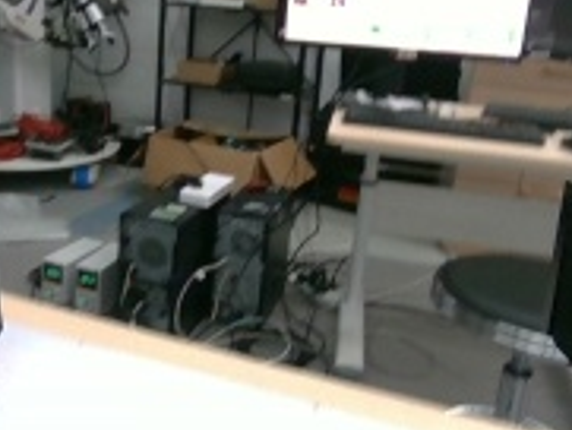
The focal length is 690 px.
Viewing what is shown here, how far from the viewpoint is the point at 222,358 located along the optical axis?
1.946ft

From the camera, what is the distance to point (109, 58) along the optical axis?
11.615ft

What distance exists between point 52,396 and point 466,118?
1.370 meters

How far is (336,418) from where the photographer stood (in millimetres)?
509

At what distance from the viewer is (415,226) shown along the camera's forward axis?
192.3cm

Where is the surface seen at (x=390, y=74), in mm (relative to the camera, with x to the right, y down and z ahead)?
(420, -583, 2887)

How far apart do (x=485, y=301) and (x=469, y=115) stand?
30.59 inches

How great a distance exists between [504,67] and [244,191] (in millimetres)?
1037

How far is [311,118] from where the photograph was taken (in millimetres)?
3165

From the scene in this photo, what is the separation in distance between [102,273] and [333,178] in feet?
4.910

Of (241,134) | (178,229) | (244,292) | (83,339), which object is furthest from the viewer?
(241,134)

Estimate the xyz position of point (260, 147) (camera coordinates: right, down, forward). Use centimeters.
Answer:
(-11.6, -29.3, 294.2)

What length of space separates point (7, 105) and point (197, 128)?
884mm

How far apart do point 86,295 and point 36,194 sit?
1.213m

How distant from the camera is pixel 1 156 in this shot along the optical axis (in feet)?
9.280

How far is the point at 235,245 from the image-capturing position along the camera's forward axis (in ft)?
6.218

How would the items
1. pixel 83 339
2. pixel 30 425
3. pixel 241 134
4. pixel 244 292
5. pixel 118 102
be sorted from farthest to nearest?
pixel 118 102 → pixel 241 134 → pixel 244 292 → pixel 83 339 → pixel 30 425

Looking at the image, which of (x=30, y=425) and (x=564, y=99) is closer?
(x=30, y=425)

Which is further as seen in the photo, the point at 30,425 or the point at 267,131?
the point at 267,131

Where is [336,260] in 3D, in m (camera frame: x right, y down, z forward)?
(0.166, 0.157, 2.441)

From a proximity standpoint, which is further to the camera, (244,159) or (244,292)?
(244,159)

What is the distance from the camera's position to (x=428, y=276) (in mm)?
2510

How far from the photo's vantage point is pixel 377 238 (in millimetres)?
2819
